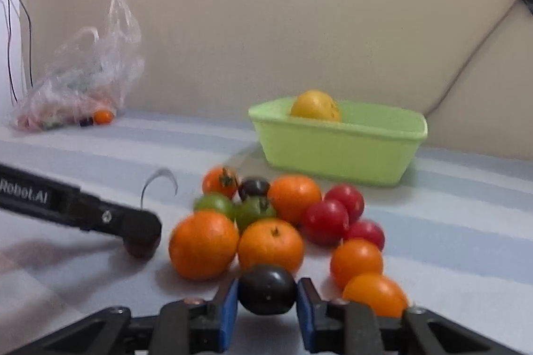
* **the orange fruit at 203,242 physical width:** 37 mm.
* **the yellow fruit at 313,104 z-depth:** 393 mm.
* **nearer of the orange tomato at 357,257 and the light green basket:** The orange tomato.
